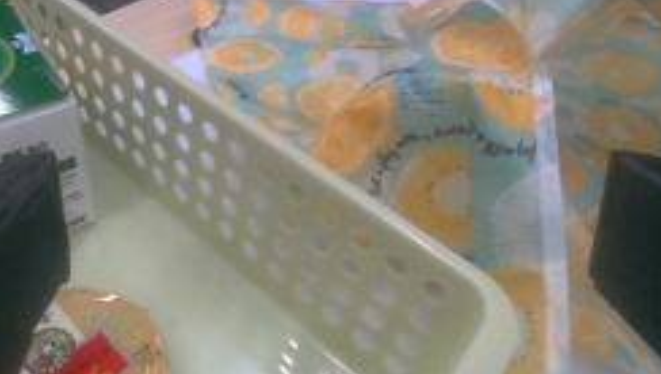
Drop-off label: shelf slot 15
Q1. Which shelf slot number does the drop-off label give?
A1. The label gives shelf slot 15.

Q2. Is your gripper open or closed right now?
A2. My gripper is open.

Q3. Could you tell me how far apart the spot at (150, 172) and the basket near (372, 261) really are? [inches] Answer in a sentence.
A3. Between the spot at (150, 172) and the basket near (372, 261), the distance is 5.0 in.

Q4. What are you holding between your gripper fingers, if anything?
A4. Nothing.

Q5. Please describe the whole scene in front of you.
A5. A pale green plastic basket with rows of round holes in its side fills much of the view, with a green and white box and a round, orange-patterned packaged item at the left. Behind it lies a teal material printed with orange fruit slices and dark lettering. Dark gripper fingers show at the left and right edges.

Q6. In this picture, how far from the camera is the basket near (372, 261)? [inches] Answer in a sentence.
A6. The basket near (372, 261) appears at a camera distance of 8.4 in.

